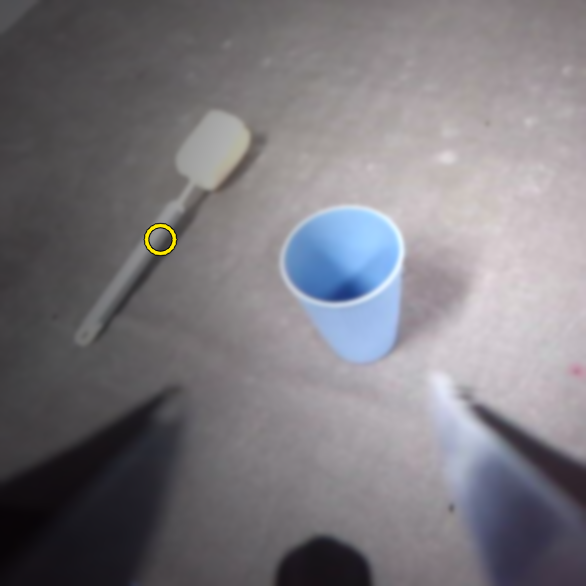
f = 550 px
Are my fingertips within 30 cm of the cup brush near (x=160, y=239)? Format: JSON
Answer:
{"answer": false}
